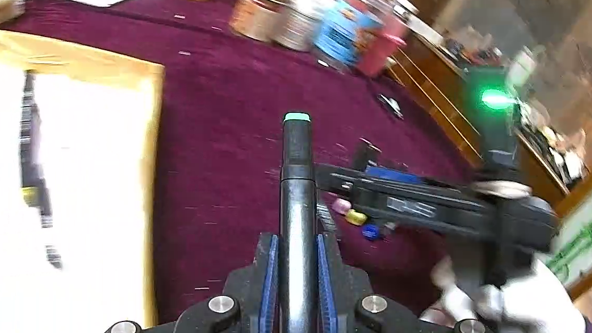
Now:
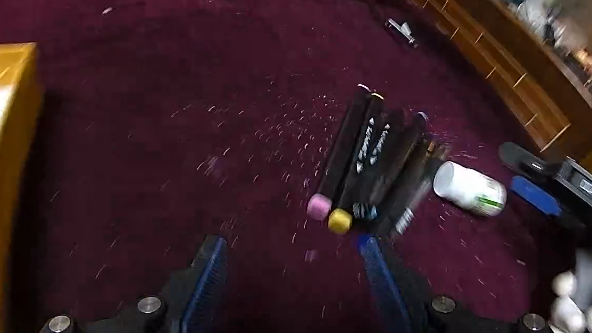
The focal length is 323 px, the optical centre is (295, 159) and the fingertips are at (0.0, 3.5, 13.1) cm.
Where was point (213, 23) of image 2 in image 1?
[259, 80]
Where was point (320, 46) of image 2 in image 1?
[333, 110]
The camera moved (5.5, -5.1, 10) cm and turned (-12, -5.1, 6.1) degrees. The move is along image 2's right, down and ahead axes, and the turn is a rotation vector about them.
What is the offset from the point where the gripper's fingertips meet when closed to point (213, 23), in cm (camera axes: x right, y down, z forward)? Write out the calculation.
In image 1: (259, 80)
Lens distortion: too large to triangulate
Estimated depth: about 29.5 cm
Right of the camera: about -8.1 cm
Down from the camera: about -13.5 cm
From the fingertips = (right, down, depth) - fingertips = (-8.1, -13.5, 29.5) - (0.0, 3.5, 13.1) = (-8.1, -17.0, 16.4) cm
Between the fingers? no
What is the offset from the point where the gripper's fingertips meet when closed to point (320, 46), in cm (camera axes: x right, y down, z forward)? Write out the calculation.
In image 1: (333, 110)
Lens distortion: small
With the camera's turn undone = (333, 110) rotated by (12, 5.1, -6.1) degrees = (356, 30)
Shift in x = 356 - 320 = 36 px
Pixels from centre = 356 - 295 = 61 px
Depth = (focal length * move right - pixels from centre * move ahead) / shift = (323 * 5.5 - 61 * 10) / 36 = (1776.5 - 610) / 36 = 1166.5 / 36 = 32.4 cm
Right of the camera: about 2.6 cm
Down from the camera: about -11.9 cm
From the fingertips = (right, down, depth) - fingertips = (2.6, -11.9, 32.4) - (0.0, 3.5, 13.1) = (2.6, -15.4, 19.3) cm
Between the fingers? no
